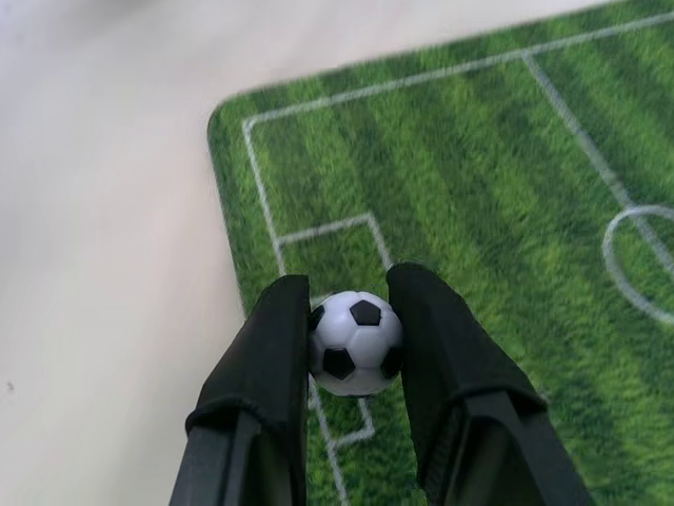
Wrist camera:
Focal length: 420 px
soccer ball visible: Yes
